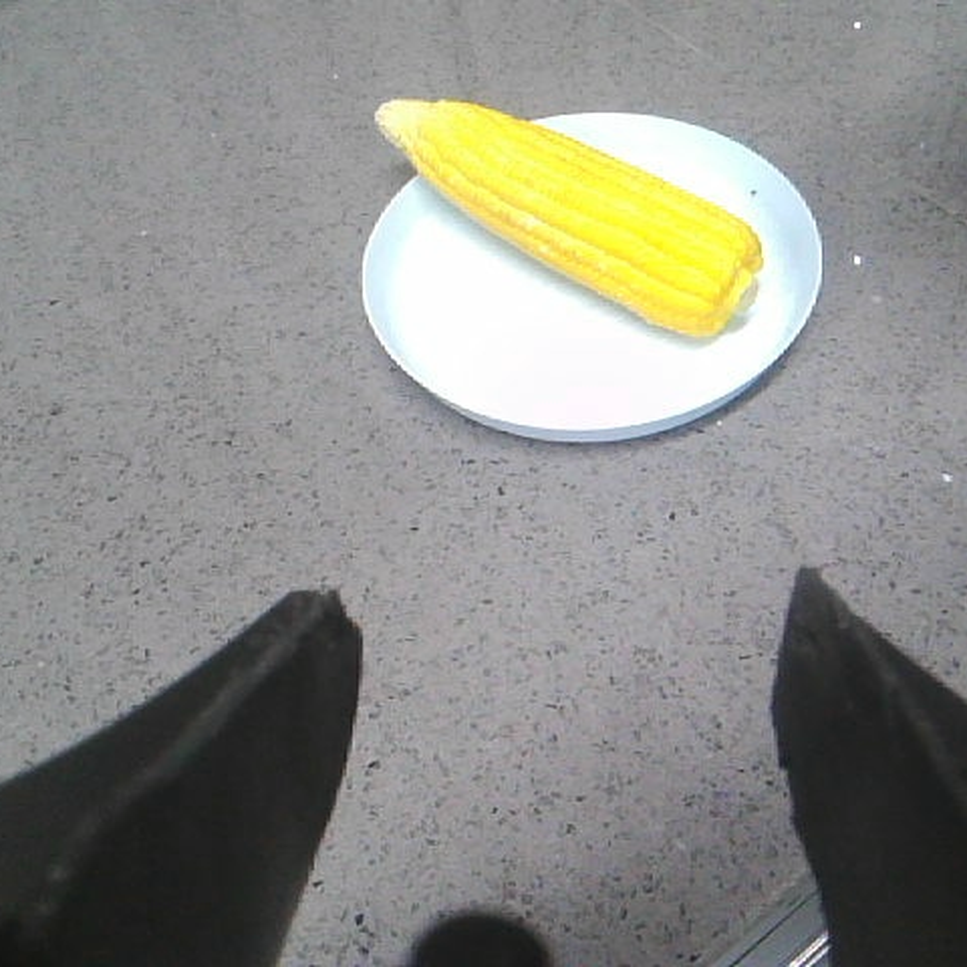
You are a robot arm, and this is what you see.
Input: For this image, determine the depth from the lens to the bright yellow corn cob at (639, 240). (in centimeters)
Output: 36.9cm
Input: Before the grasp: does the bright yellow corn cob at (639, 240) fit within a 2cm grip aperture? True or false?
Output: False
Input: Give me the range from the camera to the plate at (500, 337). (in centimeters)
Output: 39.5cm
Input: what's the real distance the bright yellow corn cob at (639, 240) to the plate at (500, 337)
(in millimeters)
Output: 68mm
